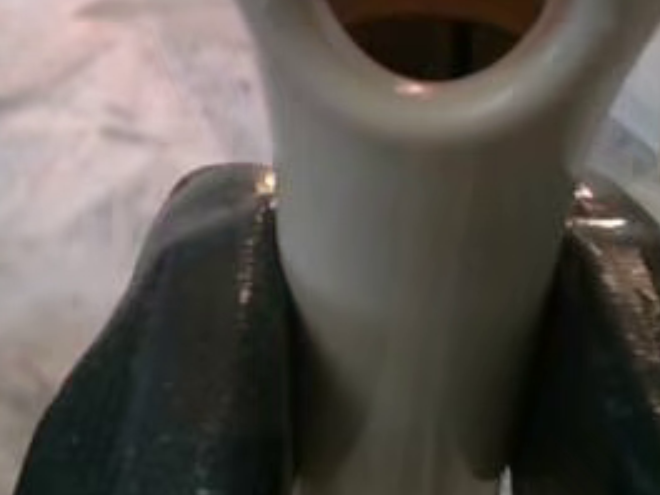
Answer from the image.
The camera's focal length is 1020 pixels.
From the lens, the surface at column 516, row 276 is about 0.07 m away.
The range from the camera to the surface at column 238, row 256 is 0.08 m.
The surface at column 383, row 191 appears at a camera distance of 0.06 m.
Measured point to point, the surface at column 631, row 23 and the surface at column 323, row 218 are 0.02 m apart.
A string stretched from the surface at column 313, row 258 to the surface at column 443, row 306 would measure 0.01 m.
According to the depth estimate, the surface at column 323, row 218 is 0.07 m from the camera.
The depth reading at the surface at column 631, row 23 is 0.06 m.
